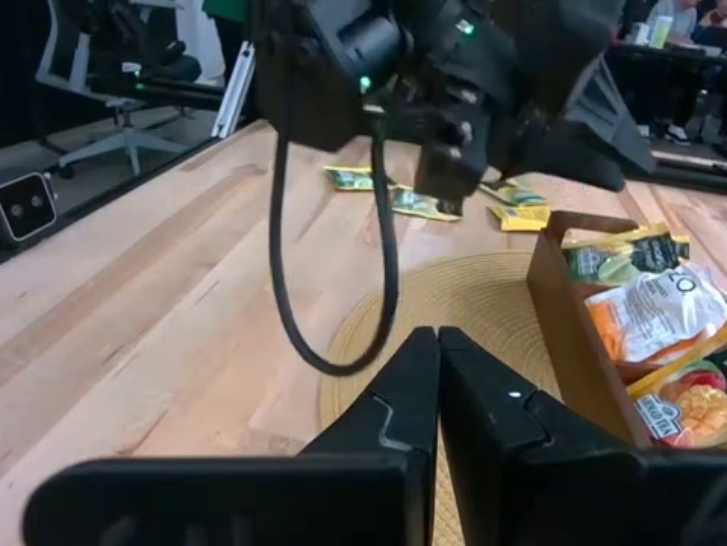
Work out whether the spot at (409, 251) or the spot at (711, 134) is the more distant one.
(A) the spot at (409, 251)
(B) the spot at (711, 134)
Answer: B
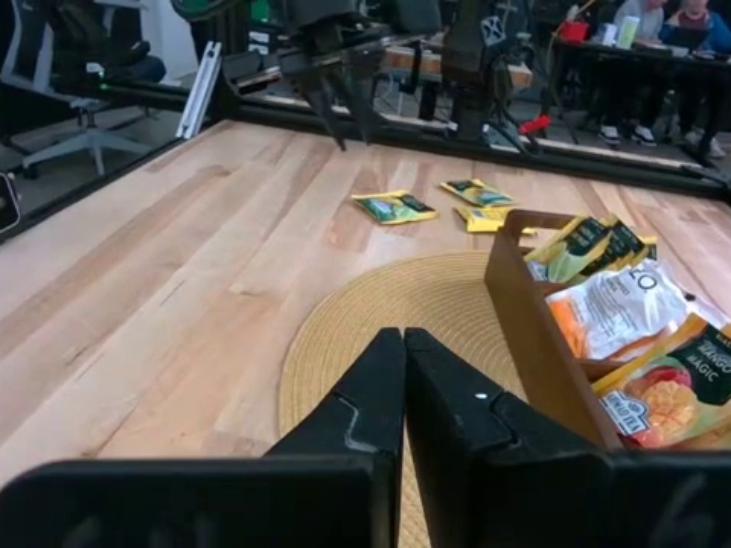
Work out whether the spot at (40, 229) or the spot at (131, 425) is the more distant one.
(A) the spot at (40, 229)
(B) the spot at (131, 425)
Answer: A
